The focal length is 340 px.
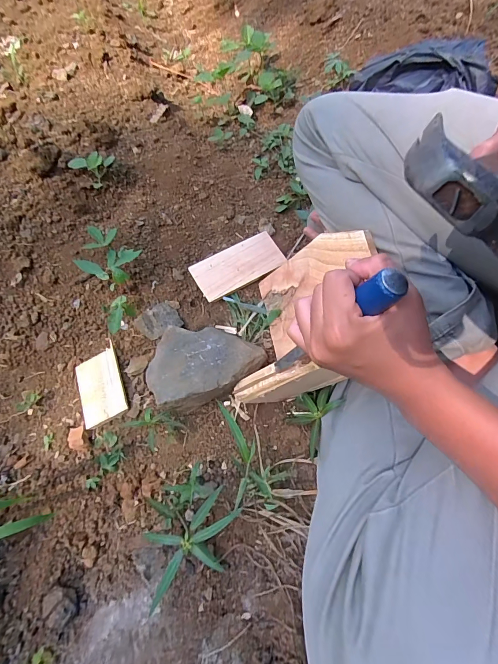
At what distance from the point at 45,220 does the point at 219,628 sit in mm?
615

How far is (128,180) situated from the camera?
598 mm

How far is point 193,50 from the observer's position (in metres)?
1.021

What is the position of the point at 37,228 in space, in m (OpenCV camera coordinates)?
(-0.357, -0.180, 0.549)

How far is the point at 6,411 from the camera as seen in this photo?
1.802 feet

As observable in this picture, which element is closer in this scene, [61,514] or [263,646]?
[263,646]

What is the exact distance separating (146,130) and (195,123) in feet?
0.530

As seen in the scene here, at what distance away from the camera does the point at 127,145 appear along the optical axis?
1.993 feet

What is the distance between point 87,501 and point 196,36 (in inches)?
55.58

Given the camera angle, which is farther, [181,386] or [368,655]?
[181,386]

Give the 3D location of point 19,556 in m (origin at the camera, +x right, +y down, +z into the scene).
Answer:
(-0.312, 0.296, 0.506)

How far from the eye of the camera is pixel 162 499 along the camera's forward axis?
48.8 cm

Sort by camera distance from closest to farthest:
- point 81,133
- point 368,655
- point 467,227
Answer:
point 467,227, point 368,655, point 81,133

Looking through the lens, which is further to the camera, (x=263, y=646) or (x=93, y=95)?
(x=93, y=95)

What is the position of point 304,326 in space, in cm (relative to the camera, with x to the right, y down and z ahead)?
(4.7, -0.8, 28.5)

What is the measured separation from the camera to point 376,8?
0.687 metres

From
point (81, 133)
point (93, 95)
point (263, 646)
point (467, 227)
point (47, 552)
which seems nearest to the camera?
point (467, 227)

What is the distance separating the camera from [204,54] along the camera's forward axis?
0.995 metres

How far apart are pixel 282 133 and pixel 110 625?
851 mm

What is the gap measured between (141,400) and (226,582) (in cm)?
25.0

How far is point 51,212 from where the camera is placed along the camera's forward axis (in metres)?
0.549

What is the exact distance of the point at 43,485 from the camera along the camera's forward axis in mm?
514

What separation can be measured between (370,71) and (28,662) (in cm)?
96.4
